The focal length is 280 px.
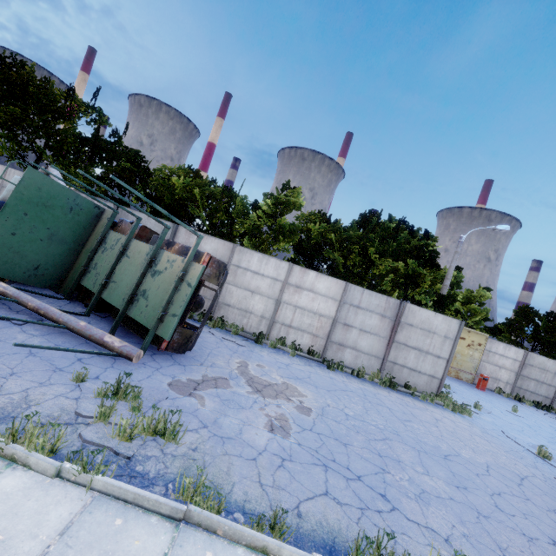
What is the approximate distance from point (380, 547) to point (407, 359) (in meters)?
10.5

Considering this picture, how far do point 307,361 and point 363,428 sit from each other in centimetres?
460

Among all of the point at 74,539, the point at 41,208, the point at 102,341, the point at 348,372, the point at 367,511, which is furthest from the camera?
the point at 348,372

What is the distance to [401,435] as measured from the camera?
743 cm

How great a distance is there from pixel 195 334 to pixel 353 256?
1129 cm

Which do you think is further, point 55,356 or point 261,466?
point 55,356

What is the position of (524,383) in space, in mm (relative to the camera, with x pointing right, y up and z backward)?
(18577, -7962, -20969)

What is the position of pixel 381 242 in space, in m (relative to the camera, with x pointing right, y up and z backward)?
(6.70, 2.27, -17.95)

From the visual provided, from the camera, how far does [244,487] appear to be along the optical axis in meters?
3.89

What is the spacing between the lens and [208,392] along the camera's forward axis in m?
6.23

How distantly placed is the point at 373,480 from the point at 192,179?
15.0 metres

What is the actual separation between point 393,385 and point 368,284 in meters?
7.09

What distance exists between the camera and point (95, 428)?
13.1 ft

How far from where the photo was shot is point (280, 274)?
12875 mm

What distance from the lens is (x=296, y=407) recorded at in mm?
6996

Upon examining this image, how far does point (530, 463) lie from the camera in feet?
28.3

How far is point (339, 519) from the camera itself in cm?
391

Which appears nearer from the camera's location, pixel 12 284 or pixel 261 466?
pixel 261 466

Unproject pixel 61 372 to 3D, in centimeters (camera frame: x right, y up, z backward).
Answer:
(-398, -173, -511)

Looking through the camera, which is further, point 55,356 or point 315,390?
point 315,390

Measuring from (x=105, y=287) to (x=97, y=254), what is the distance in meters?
1.55

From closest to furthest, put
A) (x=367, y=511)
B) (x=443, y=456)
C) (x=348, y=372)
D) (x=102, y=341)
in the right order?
(x=367, y=511), (x=102, y=341), (x=443, y=456), (x=348, y=372)

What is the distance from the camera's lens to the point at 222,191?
17.2 meters
